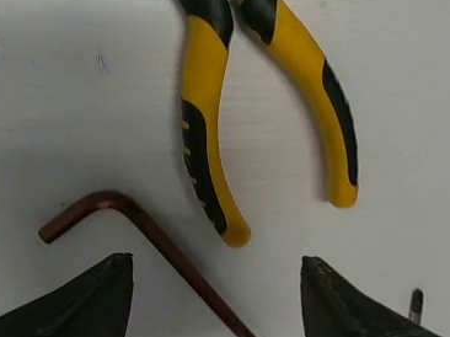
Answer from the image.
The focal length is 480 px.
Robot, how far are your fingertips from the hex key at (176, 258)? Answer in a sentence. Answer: The separation between the fingertips and the hex key at (176, 258) measures 0.047 metres.
